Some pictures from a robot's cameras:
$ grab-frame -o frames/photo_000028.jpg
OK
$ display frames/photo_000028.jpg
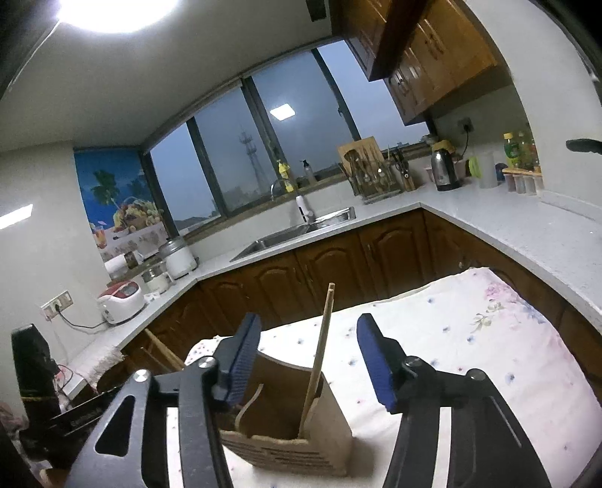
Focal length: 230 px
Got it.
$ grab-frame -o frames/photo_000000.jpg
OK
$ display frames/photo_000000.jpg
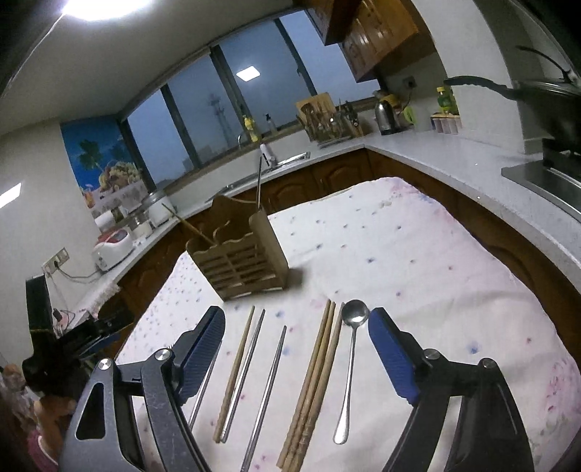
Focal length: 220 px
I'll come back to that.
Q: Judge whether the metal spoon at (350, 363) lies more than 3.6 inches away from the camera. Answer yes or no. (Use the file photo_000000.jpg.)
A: yes
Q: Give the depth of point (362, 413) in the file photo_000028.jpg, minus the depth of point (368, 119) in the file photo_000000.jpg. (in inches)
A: -48.4 inches
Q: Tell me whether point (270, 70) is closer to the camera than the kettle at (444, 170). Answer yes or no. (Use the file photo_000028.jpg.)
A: no
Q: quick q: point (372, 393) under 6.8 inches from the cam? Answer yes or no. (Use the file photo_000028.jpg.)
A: no
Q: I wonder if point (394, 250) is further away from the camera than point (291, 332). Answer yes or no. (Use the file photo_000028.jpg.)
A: yes
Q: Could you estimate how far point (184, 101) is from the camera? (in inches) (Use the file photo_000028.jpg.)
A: approx. 57.2 inches
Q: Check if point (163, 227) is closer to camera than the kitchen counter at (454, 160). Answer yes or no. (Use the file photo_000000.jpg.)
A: no
